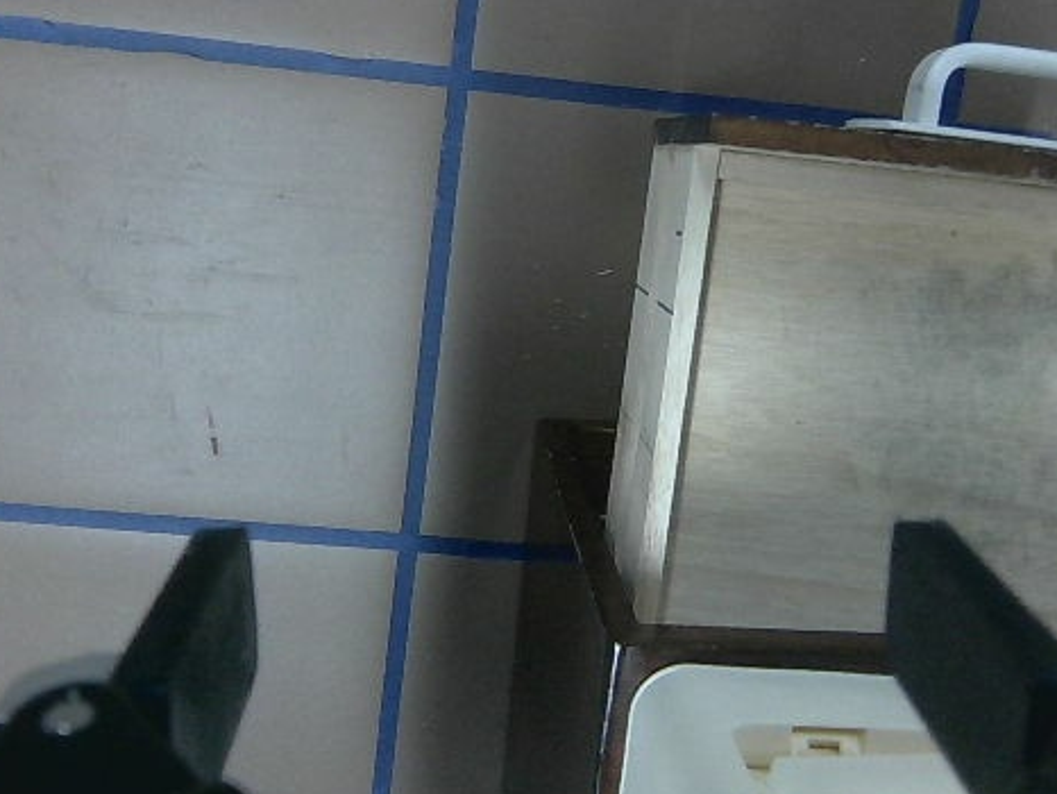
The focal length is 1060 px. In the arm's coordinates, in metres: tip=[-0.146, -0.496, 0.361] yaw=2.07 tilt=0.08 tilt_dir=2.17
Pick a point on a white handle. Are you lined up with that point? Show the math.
White handle: at (992, 57)
Spot straight below the gripper: (477, 209)
Error right in the picture ≈ 0.171 m
Error up in the picture ≈ 0.069 m
Picture right, in the arm's axes = (cos(yaw), sin(yaw)) = (cos(2.07), sin(2.07)) = (-0.479, 0.878)
Picture up, in the arm's axes = (-sin(yaw), cos(yaw)) = (-0.878, -0.479)
Move = error right × picture right + error up × picture up = 0.171 × (-0.479, 0.878) + 0.069 × (-0.878, -0.479) = (-0.142, 0.117) m
New position = tip + move = (-0.146, -0.496) + (-0.142, 0.117) = (-0.288, -0.379) m
Distance to move = √((-0.142)² + 0.117²) = 0.184 m
Lined up (within 0.02 m)? 0.184 ≥ 0.02, so no
